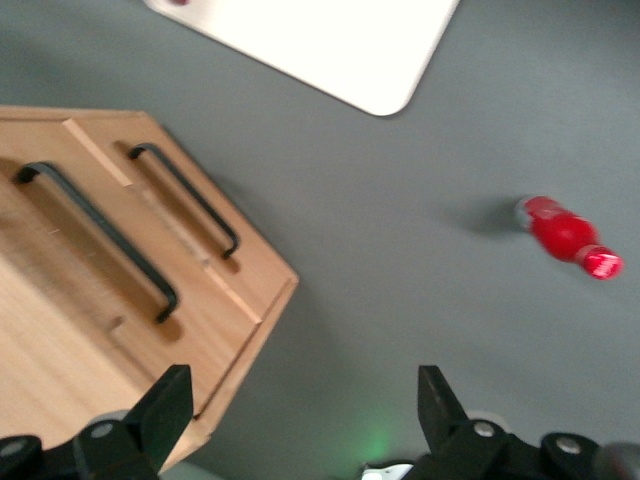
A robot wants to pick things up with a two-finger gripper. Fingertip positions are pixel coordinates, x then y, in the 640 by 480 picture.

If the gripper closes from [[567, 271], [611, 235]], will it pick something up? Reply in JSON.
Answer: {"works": true}

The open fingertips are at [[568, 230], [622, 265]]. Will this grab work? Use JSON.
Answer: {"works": true}

